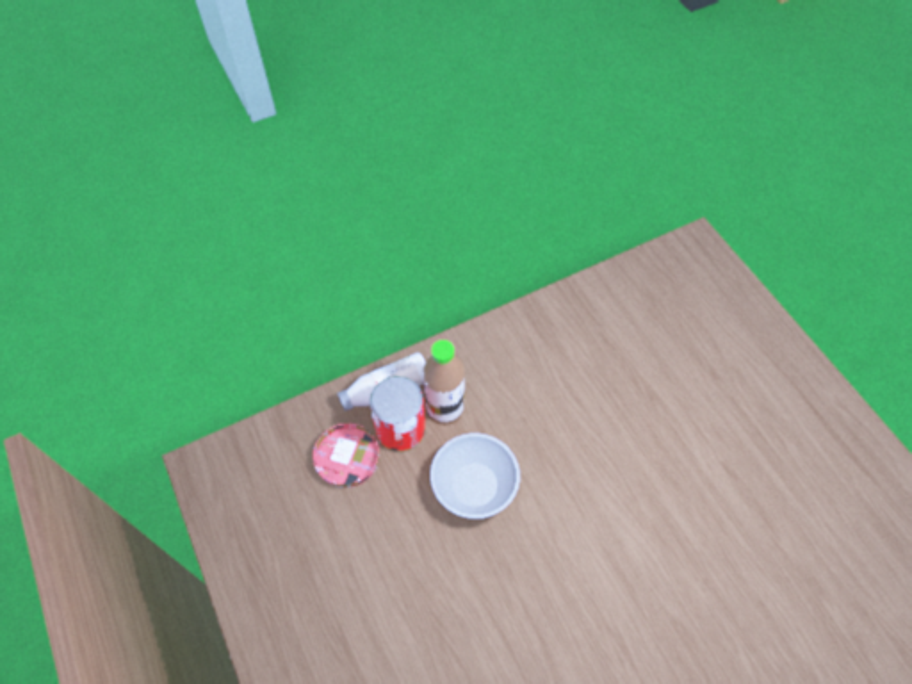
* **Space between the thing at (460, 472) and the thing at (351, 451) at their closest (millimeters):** 87 mm
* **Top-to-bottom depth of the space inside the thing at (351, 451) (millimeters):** 15 mm
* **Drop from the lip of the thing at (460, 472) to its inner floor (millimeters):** 41 mm
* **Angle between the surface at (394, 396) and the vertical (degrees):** 90 deg
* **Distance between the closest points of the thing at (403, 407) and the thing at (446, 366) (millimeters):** 10 mm
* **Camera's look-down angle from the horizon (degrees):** 60 deg
